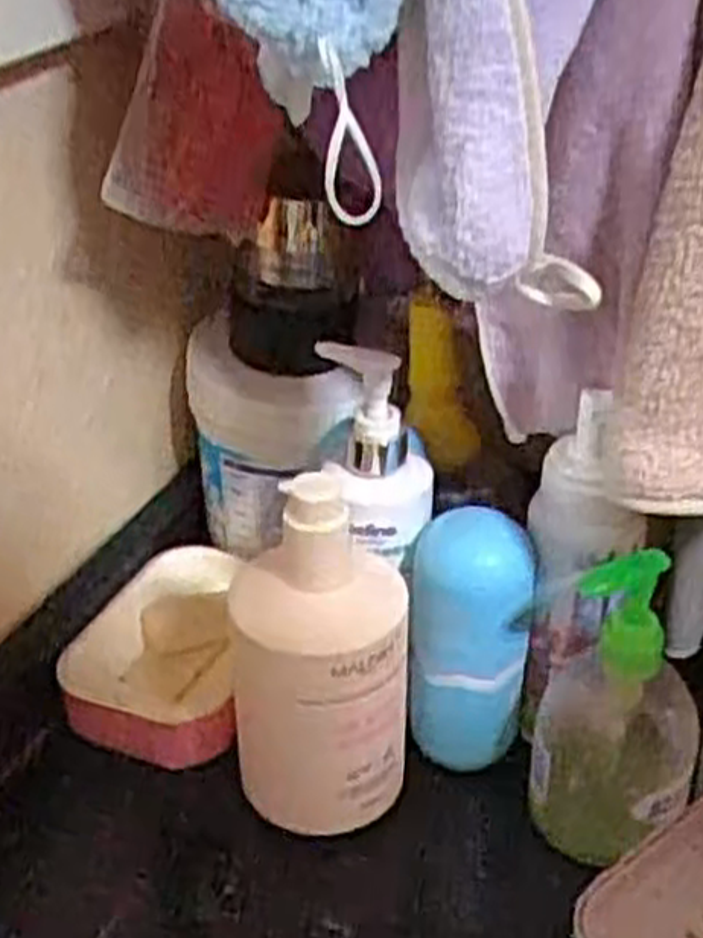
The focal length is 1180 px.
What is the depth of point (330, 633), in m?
0.483
